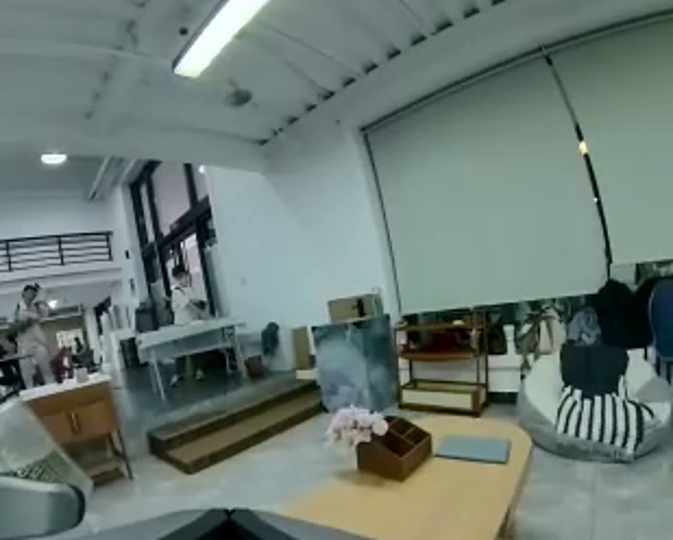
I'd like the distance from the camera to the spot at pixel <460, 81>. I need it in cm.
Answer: 263
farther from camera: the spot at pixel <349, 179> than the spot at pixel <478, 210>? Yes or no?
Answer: Yes.
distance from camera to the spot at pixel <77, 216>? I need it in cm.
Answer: 525
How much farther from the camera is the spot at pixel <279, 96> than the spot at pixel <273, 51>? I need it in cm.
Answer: 58
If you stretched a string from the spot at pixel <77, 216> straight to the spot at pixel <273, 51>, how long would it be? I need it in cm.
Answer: 546
